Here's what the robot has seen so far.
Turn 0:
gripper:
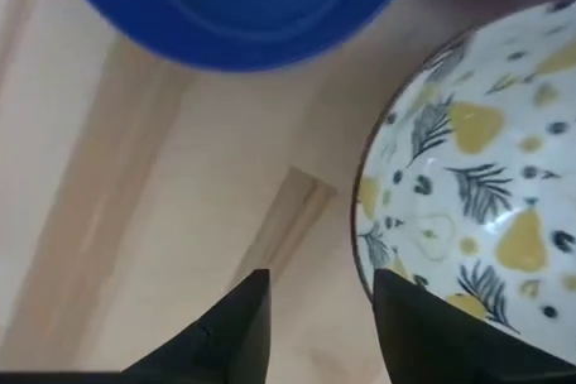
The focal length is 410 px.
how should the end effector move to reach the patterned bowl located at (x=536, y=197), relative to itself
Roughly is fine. right 91 millimeters, up 4 millimeters, forward 58 millimeters
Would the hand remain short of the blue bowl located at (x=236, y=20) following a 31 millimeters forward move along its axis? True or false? true
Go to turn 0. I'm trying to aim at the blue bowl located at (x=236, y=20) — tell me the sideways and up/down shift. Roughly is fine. left 28 millimeters, up 70 millimeters
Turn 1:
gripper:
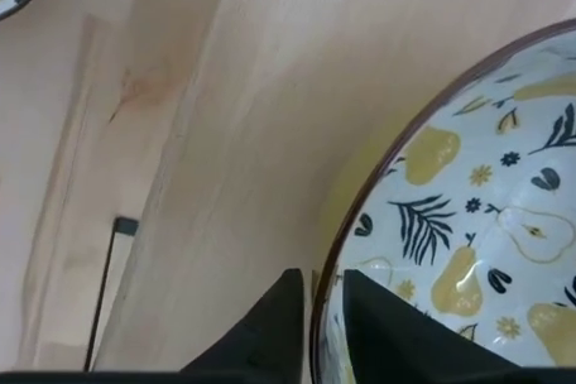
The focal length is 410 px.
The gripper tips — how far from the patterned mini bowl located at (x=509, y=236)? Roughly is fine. 71 millimeters
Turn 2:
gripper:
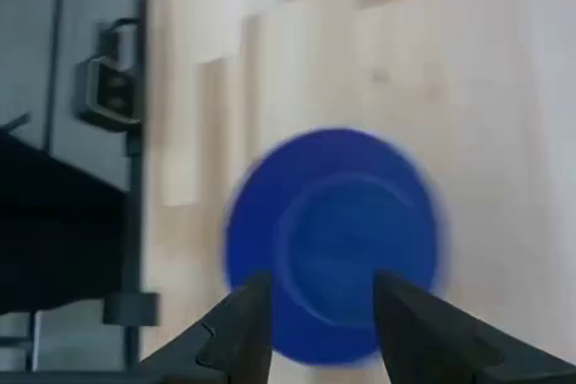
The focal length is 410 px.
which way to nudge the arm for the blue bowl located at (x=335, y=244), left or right right
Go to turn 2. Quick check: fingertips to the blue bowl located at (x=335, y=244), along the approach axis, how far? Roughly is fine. 125 millimeters
